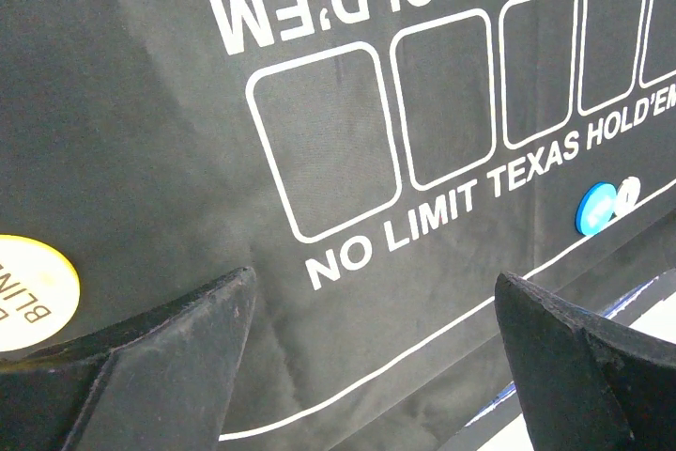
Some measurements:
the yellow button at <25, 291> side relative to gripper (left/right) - Left
